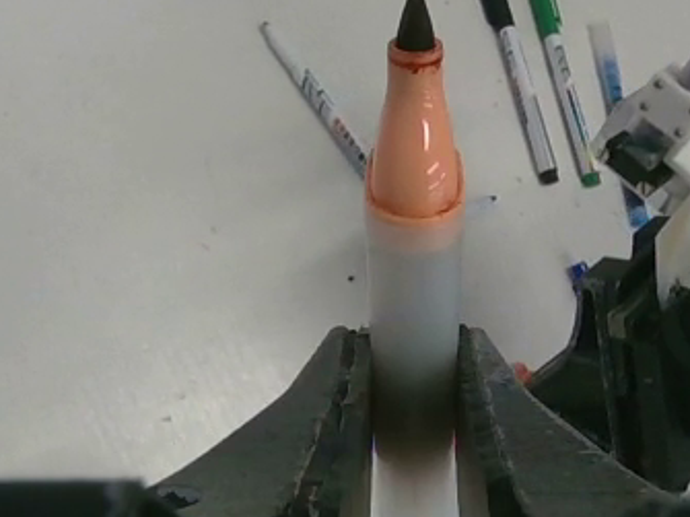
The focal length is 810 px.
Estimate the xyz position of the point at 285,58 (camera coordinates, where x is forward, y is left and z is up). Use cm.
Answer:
(41.9, 3.0, 10.3)

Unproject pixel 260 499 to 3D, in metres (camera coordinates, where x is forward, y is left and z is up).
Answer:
(0.073, 0.007, -0.021)

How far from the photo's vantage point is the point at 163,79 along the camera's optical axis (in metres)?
0.39

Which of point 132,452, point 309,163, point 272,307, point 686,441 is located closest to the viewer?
point 686,441

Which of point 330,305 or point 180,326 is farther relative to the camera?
point 330,305

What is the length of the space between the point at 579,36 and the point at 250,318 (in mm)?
296

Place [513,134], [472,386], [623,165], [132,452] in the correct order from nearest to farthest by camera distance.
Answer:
[472,386] → [623,165] → [132,452] → [513,134]

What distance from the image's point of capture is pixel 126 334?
355 millimetres

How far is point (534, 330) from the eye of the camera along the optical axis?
1.440 feet

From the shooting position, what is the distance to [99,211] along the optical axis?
1.198ft

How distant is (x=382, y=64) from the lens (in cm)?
44.6

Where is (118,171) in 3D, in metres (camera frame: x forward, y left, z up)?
(0.373, 0.101, 0.039)

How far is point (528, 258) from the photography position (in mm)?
450

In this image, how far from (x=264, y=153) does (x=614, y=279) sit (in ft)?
0.63

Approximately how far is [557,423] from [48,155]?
1.034 feet

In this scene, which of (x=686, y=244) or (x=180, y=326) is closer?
(x=686, y=244)

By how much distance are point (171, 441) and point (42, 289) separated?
0.08 meters

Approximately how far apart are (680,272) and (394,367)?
20.1 centimetres

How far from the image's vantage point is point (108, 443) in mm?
340

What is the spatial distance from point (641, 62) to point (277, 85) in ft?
0.88

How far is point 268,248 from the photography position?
0.39 m

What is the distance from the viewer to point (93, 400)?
343mm

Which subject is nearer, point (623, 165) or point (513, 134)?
point (623, 165)
